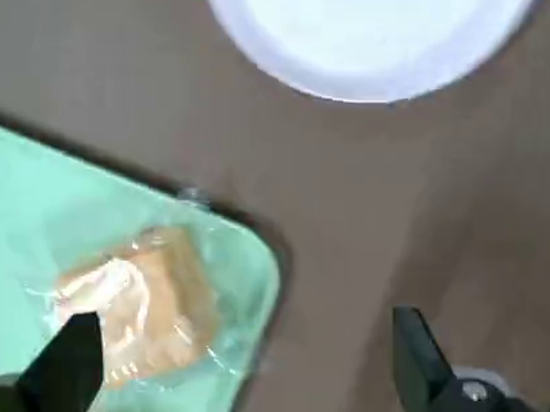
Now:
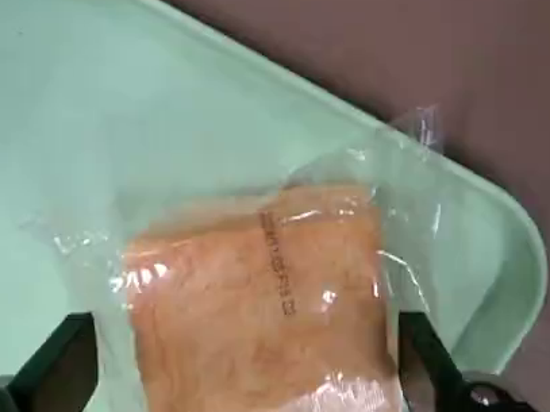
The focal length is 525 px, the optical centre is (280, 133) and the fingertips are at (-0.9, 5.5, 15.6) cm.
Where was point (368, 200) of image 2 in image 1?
[177, 235]
